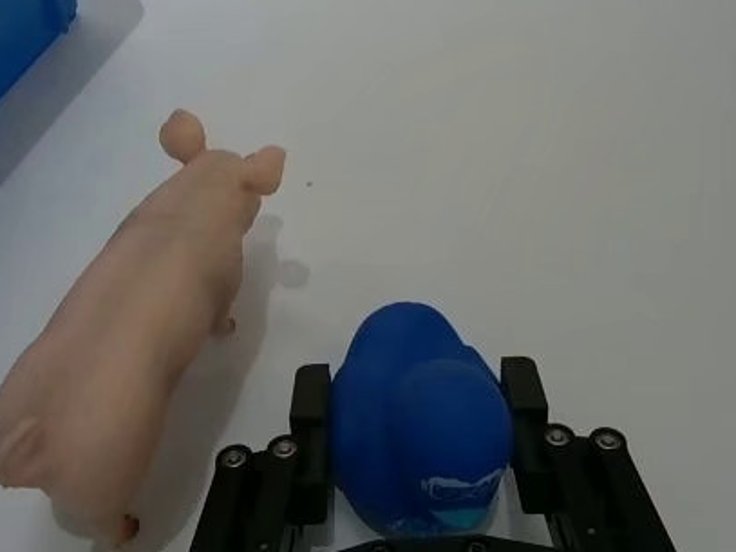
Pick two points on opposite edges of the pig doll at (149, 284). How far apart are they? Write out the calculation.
Real size ≈ 7.9 cm
Edges: (50, 496), (214, 149)
Apparent size = sqrt((214 - 50)^2 + (496 - 149)^2) = 384 px
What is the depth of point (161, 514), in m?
0.158
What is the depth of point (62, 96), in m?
0.225
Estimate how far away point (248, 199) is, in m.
0.163
